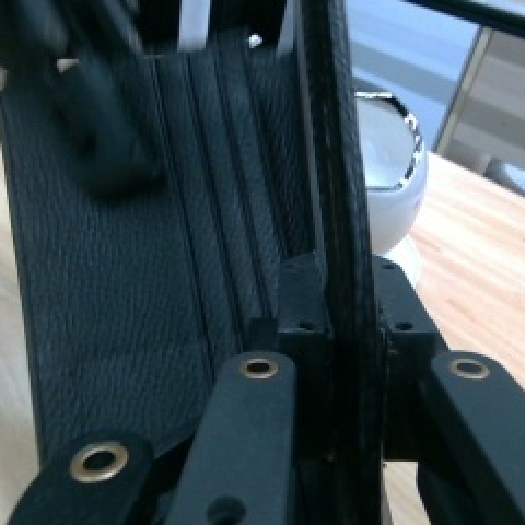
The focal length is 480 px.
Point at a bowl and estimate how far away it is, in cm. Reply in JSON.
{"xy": [397, 165], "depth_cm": 25.3}
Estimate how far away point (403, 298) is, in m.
0.09
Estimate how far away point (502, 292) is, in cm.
34.4
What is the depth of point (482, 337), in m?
0.30
